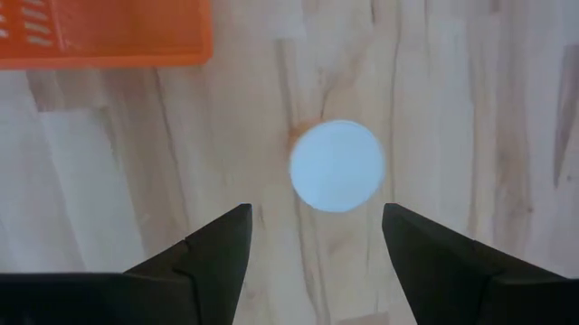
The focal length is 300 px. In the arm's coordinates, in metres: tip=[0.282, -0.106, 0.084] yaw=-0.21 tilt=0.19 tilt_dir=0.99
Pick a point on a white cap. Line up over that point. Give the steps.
White cap: at (336, 159)
Going straight down, the gripper lands at: (308, 192)
Offset right in the image ≈ 0.013 m
Offset up in the image ≈ 0.016 m
Image right, in the arm's axes = (cos(yaw), sin(yaw)) = (cos(-0.21), sin(-0.21)) = (0.978, -0.208)
Image up, in the arm's axes = (-sin(yaw), cos(yaw)) = (0.208, 0.978)
Move = offset right * image right + offset up * image up = 0.013 * (0.978, -0.208) + 0.016 * (0.208, 0.978) = (0.016, 0.013) m
Goal = tip + move = (0.282, -0.106) + (0.016, 0.013) = (0.298, -0.093) m
Distance to move = sqrt(0.016^2 + 0.013^2) = 0.021 m
Lined up to begin with (within 0.02 m)? 0.021 >= 0.02, so no
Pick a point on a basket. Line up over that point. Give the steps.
Basket: at (59, 32)
Going straight down, the gripper lands at: (308, 192)
Offset right in the image ≈ -0.144 m
Offset up in the image ≈ 0.085 m
Image right, in the arm's axes = (cos(yaw), sin(yaw)) = (cos(-0.21), sin(-0.21)) = (0.978, -0.208)
Image up, in the arm's axes = (-sin(yaw), cos(yaw)) = (0.208, 0.978)
Move = offset right * image right + offset up * image up = -0.144 * (0.978, -0.208) + 0.085 * (0.208, 0.978) = (-0.123, 0.113) m
Goal = tip + move = (0.282, -0.106) + (-0.123, 0.113) = (0.159, 0.007) m
Distance to move = sqrt((-0.123)^2 + 0.113^2) = 0.167 m
Lined up to begin with (within 0.02 m)? 0.167 >= 0.02, so no
